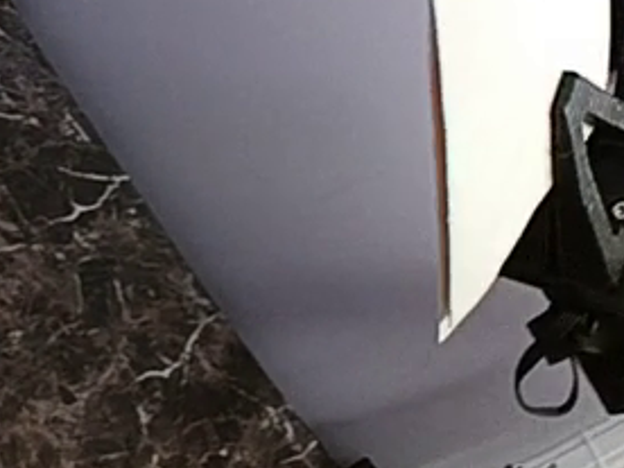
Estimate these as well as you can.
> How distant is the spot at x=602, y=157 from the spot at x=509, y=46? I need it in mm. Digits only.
94
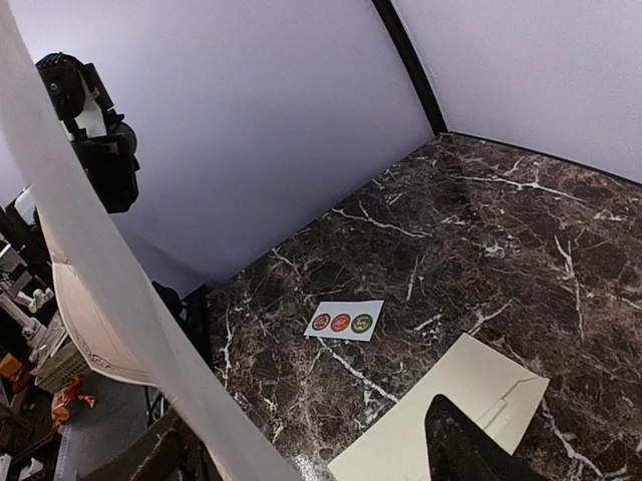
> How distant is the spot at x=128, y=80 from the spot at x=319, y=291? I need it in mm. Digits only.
561
